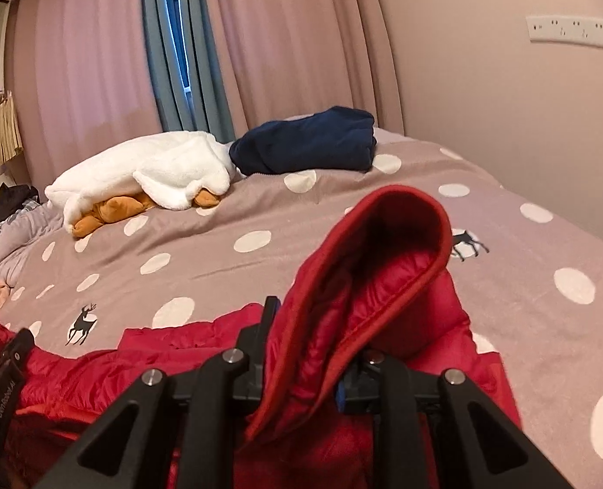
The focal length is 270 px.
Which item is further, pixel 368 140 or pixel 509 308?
pixel 368 140

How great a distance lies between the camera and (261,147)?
554 millimetres

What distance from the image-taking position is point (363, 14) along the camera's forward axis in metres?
0.98

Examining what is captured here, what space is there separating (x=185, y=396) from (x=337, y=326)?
0.170 ft

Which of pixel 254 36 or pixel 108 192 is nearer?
pixel 108 192

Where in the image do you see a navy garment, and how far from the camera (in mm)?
[307, 140], 540 mm

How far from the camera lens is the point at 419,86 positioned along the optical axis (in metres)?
1.04

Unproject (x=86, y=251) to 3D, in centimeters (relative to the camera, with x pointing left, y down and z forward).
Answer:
(52.6, 2.2, 49.9)

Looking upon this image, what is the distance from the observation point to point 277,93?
1131 millimetres

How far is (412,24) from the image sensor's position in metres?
0.85

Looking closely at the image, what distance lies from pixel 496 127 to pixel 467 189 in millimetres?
548

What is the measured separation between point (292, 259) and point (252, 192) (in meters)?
0.21

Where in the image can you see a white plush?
(145, 175)

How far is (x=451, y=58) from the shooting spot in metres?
0.75

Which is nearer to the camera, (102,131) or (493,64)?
(493,64)

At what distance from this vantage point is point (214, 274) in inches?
14.99

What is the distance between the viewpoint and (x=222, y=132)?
1.17m

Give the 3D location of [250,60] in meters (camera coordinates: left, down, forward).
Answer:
(0.246, -0.870, 1.028)

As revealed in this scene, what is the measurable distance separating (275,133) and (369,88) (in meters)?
0.95

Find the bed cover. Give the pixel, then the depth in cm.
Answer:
[258, 258], 39.5 cm

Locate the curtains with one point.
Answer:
(84, 62)
